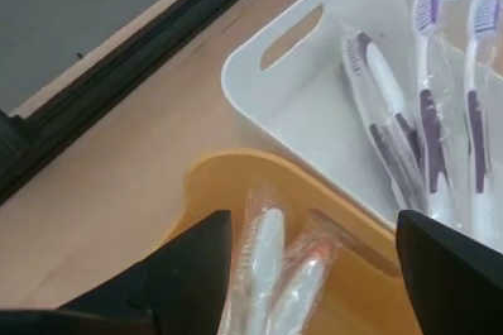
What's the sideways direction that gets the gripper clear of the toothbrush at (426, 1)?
left
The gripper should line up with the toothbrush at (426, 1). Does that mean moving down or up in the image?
up
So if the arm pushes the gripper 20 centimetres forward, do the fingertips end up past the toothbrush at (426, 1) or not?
yep
